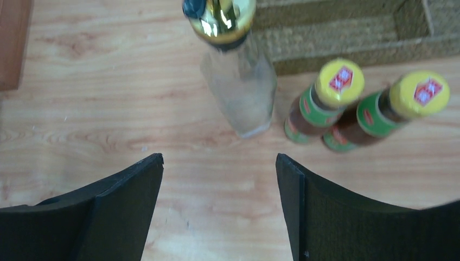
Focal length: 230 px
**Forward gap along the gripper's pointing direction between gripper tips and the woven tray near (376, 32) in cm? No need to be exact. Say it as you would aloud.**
Twenty-seven centimetres.

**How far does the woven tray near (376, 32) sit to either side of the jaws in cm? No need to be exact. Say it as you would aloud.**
Twenty-four centimetres to the right.

